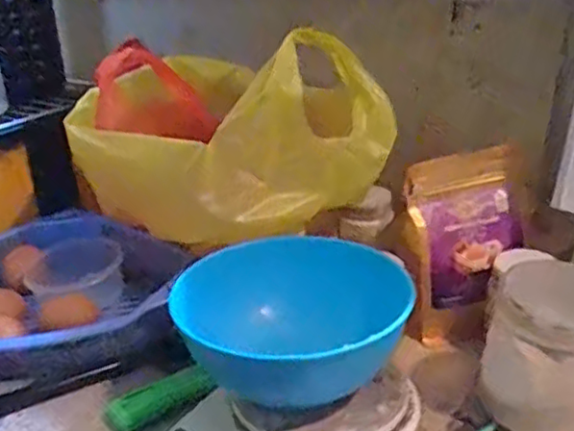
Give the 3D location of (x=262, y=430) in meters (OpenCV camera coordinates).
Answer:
(-0.017, 0.154, 0.474)

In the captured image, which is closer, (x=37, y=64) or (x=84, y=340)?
(x=84, y=340)

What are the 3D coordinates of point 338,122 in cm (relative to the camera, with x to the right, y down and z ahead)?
(4.4, -7.9, 56.4)

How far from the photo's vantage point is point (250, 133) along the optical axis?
1.819 ft

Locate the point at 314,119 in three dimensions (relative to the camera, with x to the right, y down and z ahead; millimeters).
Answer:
(23, -80, 559)

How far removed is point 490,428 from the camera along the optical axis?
0.506m

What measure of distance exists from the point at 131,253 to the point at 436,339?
314 millimetres

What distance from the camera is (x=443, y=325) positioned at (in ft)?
2.005

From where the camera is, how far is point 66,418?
0.522 m

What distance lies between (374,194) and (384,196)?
1.2 cm

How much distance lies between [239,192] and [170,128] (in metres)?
0.194

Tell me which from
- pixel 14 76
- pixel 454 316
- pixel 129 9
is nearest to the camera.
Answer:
pixel 454 316

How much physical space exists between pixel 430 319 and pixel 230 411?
0.217 metres

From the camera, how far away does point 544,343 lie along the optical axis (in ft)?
1.475

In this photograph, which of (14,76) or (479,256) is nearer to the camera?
(479,256)

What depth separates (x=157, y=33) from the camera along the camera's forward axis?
96.4 centimetres

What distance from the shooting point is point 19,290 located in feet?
2.070

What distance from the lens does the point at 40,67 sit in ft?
2.621

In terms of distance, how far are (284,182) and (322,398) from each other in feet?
0.612

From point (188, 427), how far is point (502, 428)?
0.769 ft

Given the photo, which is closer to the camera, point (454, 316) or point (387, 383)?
point (387, 383)

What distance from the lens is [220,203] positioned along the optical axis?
575 mm

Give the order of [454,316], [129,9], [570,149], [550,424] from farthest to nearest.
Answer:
[129,9]
[454,316]
[570,149]
[550,424]
